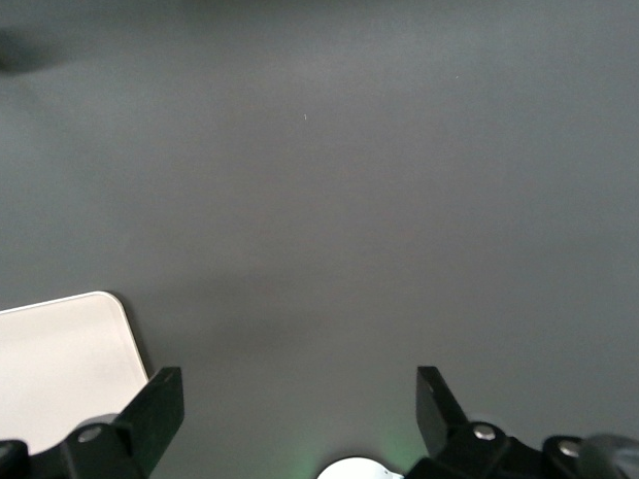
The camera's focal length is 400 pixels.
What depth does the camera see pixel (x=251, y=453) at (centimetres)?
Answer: It's roughly 67.7 centimetres from the lens.
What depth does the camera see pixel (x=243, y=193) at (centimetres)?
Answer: It's roughly 57.5 centimetres from the lens.
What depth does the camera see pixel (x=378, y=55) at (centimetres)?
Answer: It's roughly 54.4 centimetres from the lens.
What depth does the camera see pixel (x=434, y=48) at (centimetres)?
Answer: It's roughly 54.8 centimetres from the lens.
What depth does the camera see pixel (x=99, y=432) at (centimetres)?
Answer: It's roughly 10.0 centimetres from the lens.
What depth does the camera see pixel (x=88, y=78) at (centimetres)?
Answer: It's roughly 52.5 centimetres from the lens.
